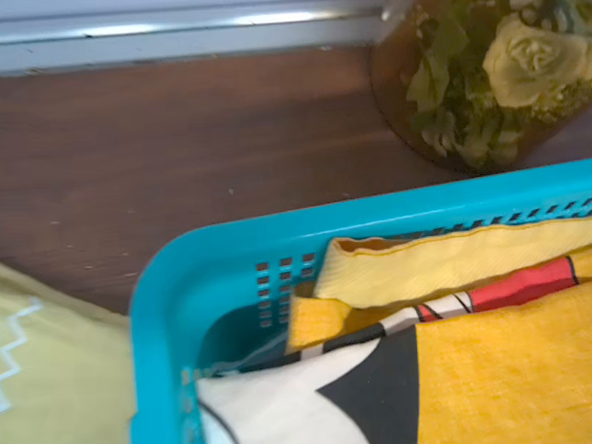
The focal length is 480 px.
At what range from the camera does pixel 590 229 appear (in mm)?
248

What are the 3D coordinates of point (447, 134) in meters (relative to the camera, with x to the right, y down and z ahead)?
(0.100, -0.053, 0.306)

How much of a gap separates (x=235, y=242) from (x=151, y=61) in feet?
0.635

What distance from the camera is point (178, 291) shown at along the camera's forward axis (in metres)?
0.197

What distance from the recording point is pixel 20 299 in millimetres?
280

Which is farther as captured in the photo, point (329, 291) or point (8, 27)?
point (8, 27)

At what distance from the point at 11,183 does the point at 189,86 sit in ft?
0.407

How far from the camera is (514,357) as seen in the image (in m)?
0.233

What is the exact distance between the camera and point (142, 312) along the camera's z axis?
0.626 feet

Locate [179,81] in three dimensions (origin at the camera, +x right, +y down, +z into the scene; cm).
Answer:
(-8.1, -9.3, 33.7)

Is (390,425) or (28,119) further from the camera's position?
(28,119)

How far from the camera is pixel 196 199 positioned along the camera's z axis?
315 mm

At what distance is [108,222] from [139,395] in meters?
0.148

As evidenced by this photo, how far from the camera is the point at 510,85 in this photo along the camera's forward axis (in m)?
0.249

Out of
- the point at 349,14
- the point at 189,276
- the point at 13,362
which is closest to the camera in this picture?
the point at 189,276

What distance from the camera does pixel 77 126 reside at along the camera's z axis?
321mm

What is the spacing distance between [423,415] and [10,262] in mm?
243

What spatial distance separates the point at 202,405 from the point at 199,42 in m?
0.240

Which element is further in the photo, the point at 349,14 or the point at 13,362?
the point at 349,14

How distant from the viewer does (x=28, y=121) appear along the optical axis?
0.318 metres

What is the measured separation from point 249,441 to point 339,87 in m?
0.233

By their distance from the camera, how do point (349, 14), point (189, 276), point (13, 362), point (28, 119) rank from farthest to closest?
point (349, 14) → point (28, 119) → point (13, 362) → point (189, 276)

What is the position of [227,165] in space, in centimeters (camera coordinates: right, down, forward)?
(-4.5, -3.6, 32.3)
